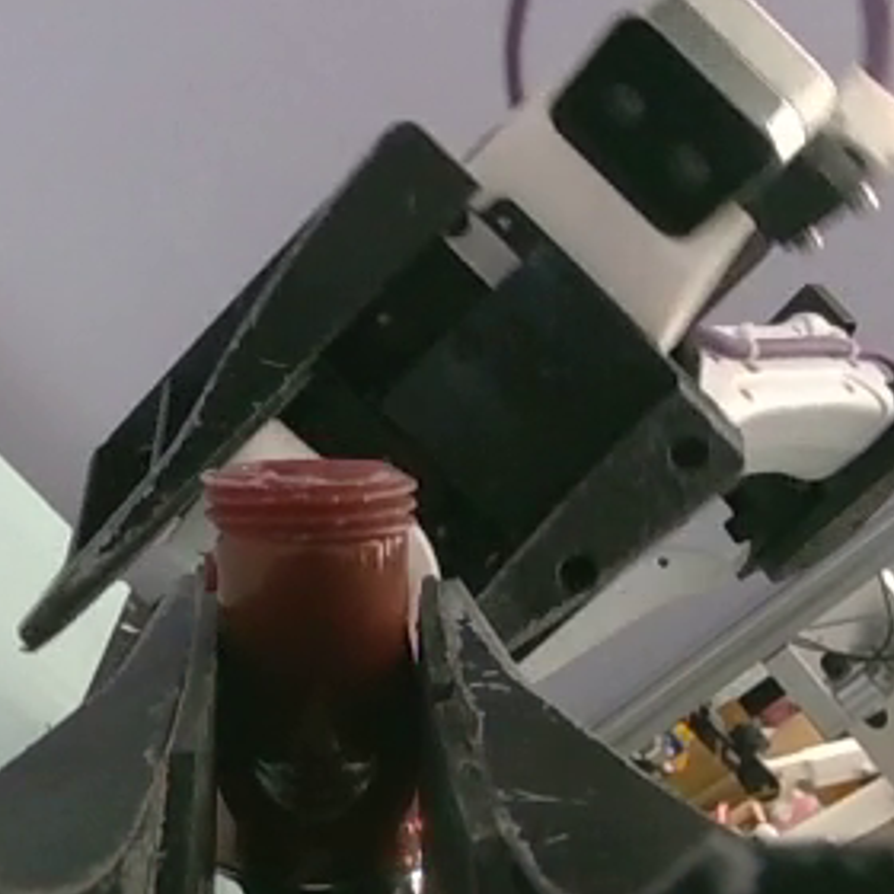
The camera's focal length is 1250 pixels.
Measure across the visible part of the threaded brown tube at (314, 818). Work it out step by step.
True span ≈ 1.2 cm
Edge pixels: (223, 819), (415, 818)
Span in pixels = √((415 − 223)² + (819 − 818)²) = 192 px
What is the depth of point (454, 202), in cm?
25.4
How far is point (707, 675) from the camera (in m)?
0.953
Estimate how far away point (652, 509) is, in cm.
25.4
